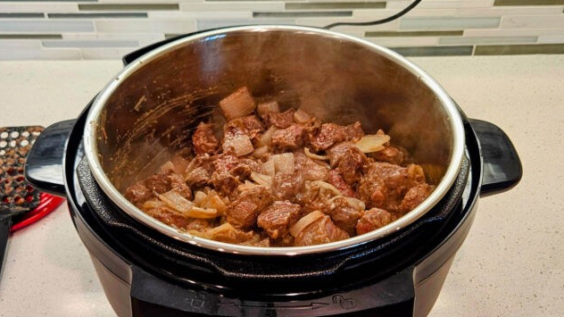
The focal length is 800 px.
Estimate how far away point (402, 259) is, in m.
0.555
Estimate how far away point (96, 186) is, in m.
0.600
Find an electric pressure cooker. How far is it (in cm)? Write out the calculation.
Position in the image: (250, 292)
Edge pixels: (37, 145), (440, 288)
Span in pixels = √((440 - 37)² + (288 - 145)²) = 428 px
True span ≈ 30.6 cm
Depth = focal length · true span / span in pixels = 800 · 30.6 / 428 = 57.2 cm
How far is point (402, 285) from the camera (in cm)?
53.3
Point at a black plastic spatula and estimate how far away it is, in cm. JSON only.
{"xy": [1, 216], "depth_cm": 75.4}
